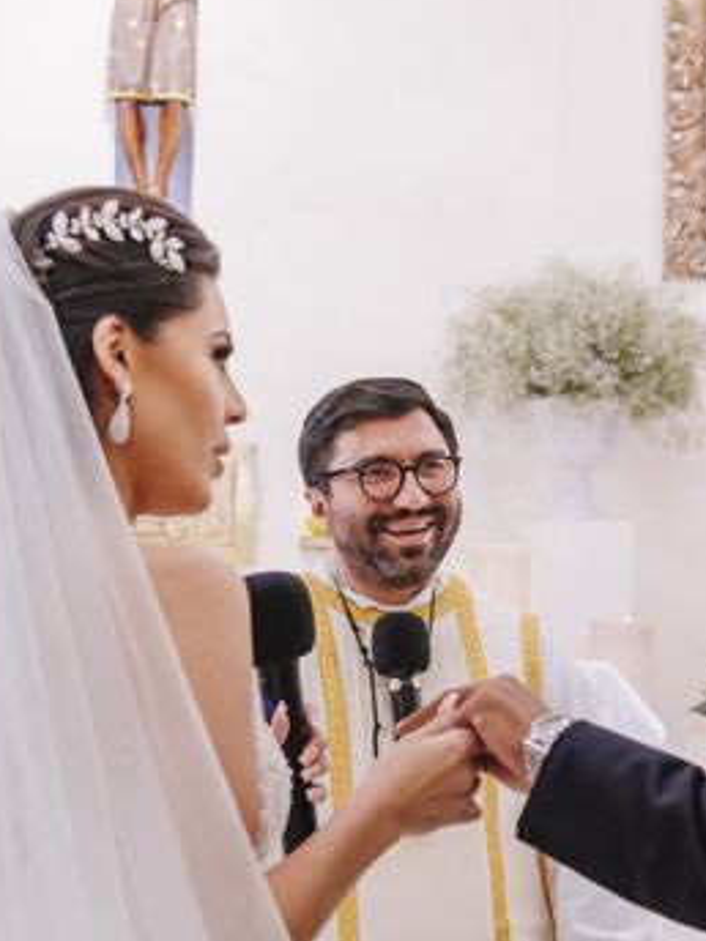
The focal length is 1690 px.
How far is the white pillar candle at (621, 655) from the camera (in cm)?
705.7
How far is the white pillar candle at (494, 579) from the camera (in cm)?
725.8
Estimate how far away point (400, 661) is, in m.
2.752
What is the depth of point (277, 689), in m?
2.188
